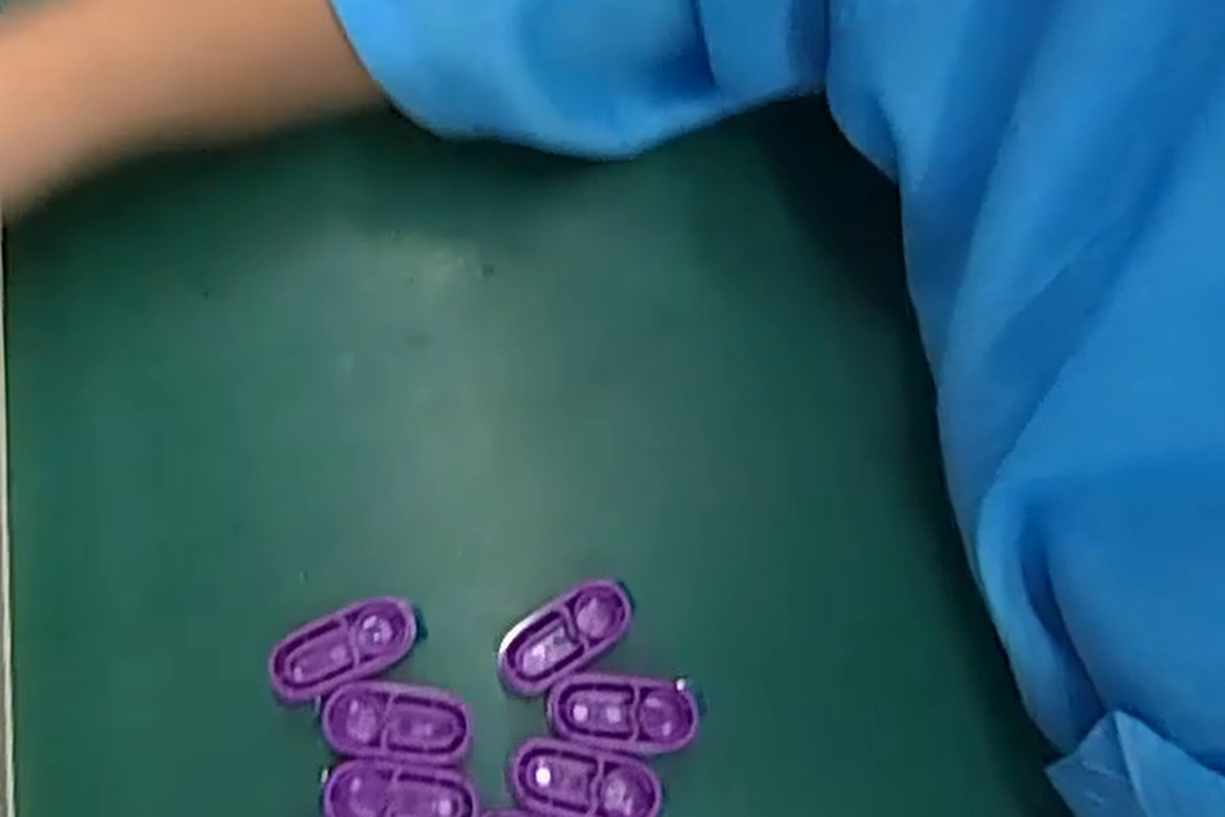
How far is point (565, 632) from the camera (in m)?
0.265
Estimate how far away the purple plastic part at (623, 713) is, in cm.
26.3
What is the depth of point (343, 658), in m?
0.263
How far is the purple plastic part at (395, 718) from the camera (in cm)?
25.6
